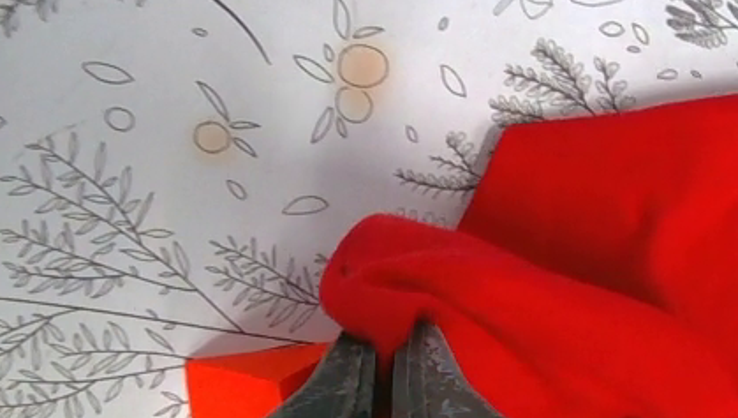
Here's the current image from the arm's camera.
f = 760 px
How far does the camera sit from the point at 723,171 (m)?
It's roughly 0.210 m from the lens.

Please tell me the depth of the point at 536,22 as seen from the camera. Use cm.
Approximately 20.2 cm.

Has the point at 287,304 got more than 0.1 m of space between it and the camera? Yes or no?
Yes.

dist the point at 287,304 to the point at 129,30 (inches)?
It comes to 3.1 in.

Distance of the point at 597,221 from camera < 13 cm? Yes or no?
No.

